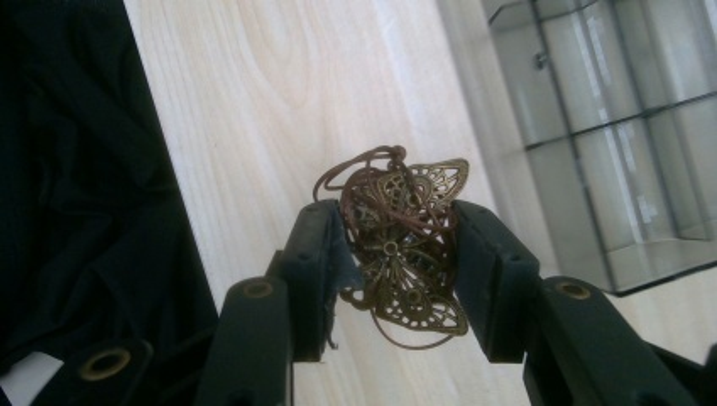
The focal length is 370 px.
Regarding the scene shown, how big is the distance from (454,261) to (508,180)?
0.311 feet

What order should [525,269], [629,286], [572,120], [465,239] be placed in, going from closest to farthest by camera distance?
[525,269]
[465,239]
[629,286]
[572,120]

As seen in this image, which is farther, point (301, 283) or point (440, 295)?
point (440, 295)

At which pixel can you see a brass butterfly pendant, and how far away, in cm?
(406, 254), 10.3 cm

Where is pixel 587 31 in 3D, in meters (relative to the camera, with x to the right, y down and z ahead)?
(0.112, -0.083, 0.177)

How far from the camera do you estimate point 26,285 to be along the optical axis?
230mm

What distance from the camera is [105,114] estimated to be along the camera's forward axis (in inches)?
10.21

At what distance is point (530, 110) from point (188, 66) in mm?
162

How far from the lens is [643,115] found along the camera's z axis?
0.178 m

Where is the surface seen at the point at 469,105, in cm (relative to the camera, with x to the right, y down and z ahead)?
(5.3, -4.6, 17.5)

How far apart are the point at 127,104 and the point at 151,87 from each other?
120mm

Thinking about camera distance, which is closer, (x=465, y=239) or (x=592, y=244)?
(x=465, y=239)

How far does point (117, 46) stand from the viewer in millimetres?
269

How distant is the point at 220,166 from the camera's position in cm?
16.9

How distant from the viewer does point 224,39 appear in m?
0.169

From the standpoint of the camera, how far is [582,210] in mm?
178

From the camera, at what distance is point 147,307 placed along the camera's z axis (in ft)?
0.819

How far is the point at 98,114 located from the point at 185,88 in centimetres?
13.8
